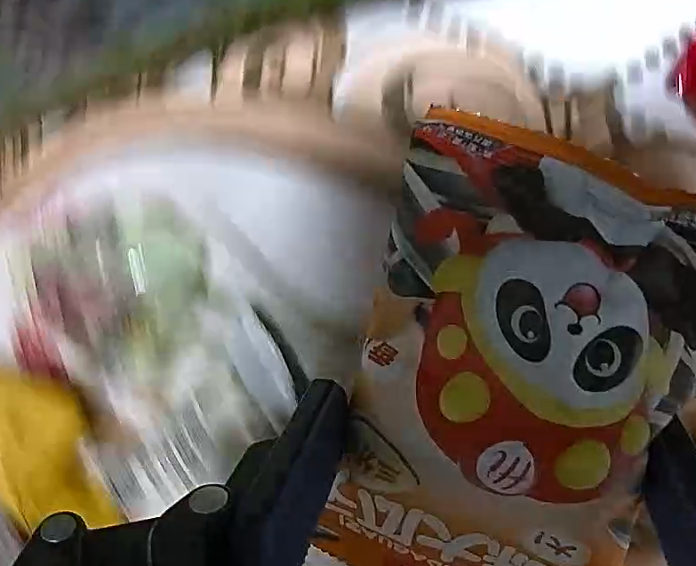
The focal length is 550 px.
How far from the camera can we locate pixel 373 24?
0.105m

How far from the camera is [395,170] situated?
109 millimetres

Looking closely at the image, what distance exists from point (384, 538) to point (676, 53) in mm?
115

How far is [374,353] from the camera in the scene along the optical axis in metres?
0.103

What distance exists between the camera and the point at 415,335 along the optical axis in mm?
98

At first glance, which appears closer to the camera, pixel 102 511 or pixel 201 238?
pixel 201 238

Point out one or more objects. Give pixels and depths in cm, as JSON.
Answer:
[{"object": "orange foil panda-print snack packet", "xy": [550, 358], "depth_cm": 8.7}]

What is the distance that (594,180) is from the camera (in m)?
0.081

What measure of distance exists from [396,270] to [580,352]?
3.6cm

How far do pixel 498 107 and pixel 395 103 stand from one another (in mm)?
21

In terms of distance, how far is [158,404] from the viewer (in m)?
0.153

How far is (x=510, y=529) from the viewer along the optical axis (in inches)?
3.73

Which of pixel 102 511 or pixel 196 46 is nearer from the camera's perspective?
pixel 196 46

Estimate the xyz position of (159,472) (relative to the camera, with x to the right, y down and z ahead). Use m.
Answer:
(-0.063, 0.061, 0.161)

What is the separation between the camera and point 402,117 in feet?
0.349

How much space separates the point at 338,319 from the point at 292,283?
1.4 cm

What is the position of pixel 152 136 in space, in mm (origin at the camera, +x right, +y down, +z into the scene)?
(-54, -37, 135)
